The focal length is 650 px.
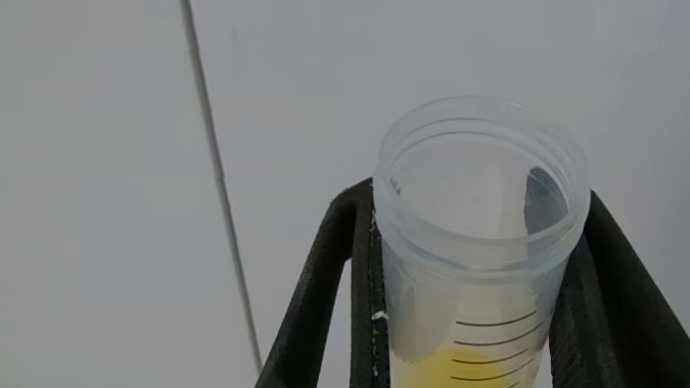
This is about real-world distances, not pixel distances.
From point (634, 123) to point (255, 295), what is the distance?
23.8 cm

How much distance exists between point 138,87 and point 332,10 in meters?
0.10

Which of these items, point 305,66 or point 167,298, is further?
point 167,298

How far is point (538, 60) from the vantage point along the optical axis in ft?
0.91

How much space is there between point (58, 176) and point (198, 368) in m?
0.17

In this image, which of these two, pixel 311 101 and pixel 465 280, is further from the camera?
pixel 311 101

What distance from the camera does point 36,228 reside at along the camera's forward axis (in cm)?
39.1

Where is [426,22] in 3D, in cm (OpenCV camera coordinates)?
(3.5, -7.2, 27.5)

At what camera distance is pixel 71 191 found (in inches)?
14.46

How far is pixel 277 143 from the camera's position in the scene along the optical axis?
0.33m

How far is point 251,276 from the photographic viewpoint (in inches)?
15.32

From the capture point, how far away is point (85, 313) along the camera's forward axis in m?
0.44

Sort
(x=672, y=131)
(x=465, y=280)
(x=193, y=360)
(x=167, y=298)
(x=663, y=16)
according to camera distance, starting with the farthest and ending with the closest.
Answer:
(x=193, y=360), (x=167, y=298), (x=672, y=131), (x=663, y=16), (x=465, y=280)

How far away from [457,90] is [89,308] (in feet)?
0.93

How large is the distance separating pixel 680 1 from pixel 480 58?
8.4cm

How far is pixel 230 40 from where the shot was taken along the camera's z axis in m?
0.30

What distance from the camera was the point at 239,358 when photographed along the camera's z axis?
1.454 ft

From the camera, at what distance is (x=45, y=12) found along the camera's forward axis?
30.1 centimetres

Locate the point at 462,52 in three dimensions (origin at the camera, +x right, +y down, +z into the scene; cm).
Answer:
(5.1, -6.1, 28.1)

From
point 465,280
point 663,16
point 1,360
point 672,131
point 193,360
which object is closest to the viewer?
point 465,280

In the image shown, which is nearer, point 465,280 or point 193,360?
point 465,280

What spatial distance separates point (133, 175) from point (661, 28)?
266mm

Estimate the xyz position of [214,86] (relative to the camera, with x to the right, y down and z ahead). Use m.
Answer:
(-0.060, -0.050, 0.312)
